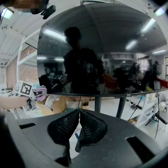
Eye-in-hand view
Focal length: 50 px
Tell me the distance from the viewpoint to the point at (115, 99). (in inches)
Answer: around 43.1 inches
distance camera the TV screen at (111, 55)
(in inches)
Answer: around 7.8 inches
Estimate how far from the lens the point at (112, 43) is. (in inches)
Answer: around 7.1 inches
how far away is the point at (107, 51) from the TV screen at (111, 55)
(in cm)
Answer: around 2.7 centimetres
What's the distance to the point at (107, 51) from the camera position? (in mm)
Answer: around 196 millimetres
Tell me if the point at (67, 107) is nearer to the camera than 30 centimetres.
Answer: no
